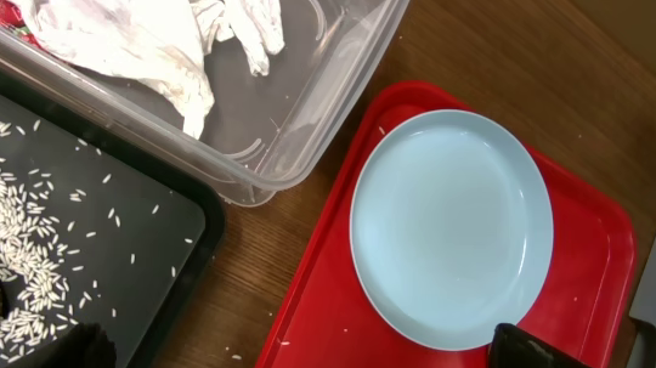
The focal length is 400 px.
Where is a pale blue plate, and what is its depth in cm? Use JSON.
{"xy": [451, 218], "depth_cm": 32.1}
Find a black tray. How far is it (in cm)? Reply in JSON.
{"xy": [146, 184], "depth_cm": 25.8}
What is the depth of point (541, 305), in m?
0.346
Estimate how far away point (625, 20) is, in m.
0.399
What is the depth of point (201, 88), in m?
0.253
